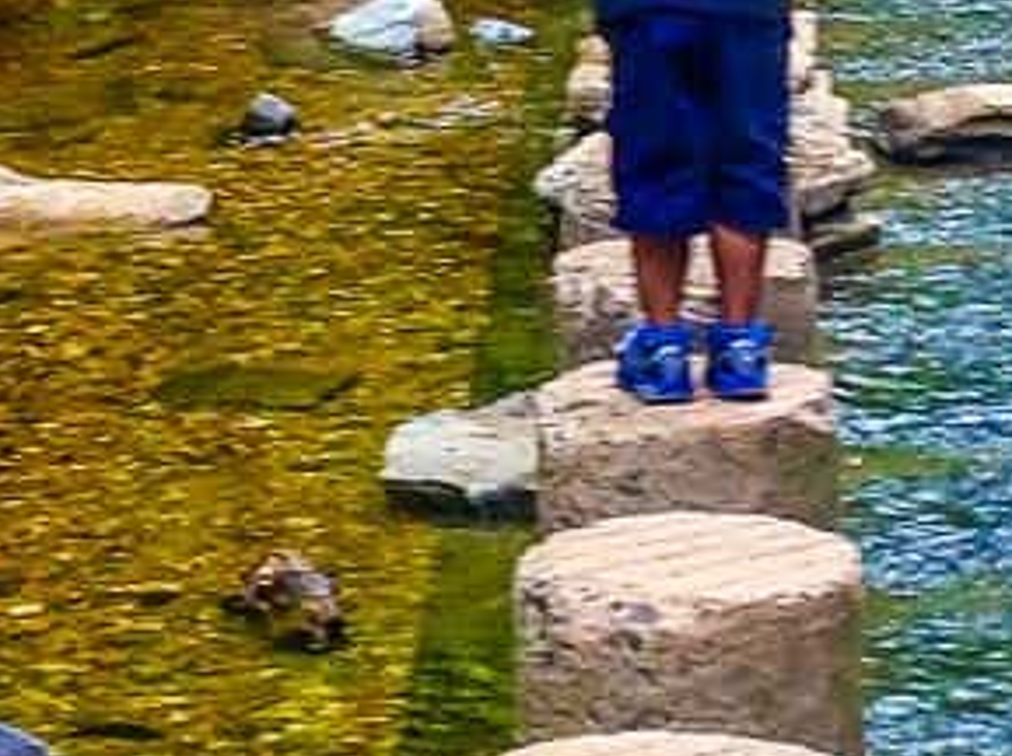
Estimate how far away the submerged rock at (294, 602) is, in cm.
542.2
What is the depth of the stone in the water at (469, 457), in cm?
597.7
